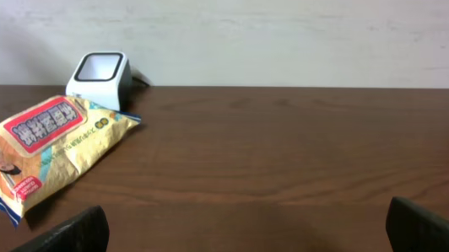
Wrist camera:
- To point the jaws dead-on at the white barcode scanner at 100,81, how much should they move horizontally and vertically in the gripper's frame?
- 23.6 centimetres left, 4.6 centimetres down
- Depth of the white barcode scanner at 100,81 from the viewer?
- 45.2 centimetres
